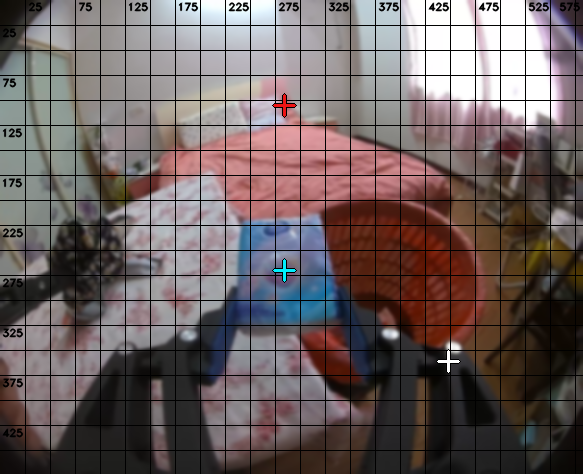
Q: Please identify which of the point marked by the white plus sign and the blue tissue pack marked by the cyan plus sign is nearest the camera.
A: That would be the point marked by the white plus sign.
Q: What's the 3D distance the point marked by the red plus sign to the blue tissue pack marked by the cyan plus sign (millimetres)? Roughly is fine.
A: They're about 2670 millimetres apart.
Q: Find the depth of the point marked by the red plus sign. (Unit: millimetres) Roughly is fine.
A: I'd say 2285 millimetres.
